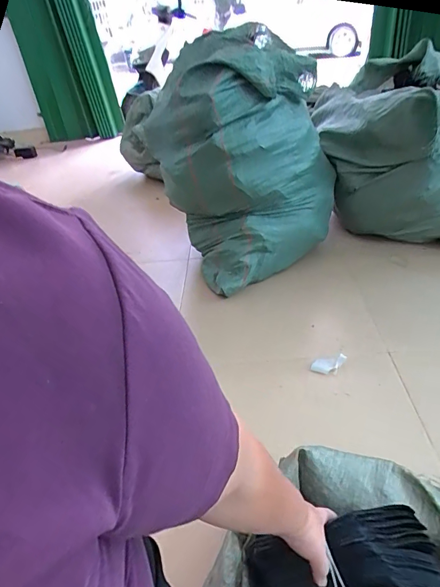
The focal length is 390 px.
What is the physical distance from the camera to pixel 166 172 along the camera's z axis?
55.35 inches

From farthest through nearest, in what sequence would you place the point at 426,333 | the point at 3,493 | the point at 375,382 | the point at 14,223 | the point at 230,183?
the point at 230,183, the point at 426,333, the point at 375,382, the point at 14,223, the point at 3,493

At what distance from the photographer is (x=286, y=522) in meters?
0.433

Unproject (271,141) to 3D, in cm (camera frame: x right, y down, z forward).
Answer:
(15.5, -45.6, 118.1)

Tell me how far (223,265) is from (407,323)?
0.612m

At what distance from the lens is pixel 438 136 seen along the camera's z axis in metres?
1.155

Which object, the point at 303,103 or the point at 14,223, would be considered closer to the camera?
the point at 14,223

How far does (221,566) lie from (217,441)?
0.482m

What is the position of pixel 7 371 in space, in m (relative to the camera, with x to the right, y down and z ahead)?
(-0.075, 0.028, 0.140)

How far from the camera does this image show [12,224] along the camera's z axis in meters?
0.161

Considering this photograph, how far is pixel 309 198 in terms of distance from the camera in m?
1.270

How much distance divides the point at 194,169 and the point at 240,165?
0.170m

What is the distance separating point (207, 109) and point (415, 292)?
0.835 meters

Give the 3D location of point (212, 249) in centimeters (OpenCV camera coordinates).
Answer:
(-2.7, -15.4, 139.5)

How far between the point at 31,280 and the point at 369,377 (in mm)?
988

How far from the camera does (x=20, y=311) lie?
5.82 inches

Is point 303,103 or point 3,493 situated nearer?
point 3,493

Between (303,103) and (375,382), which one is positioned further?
(303,103)

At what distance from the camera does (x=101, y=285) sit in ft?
0.563

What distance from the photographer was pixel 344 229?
157.7 cm

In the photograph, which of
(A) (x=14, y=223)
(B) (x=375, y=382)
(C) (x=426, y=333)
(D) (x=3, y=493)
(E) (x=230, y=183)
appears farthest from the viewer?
(E) (x=230, y=183)

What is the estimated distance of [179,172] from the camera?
1.336 metres

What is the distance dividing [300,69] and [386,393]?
0.971m
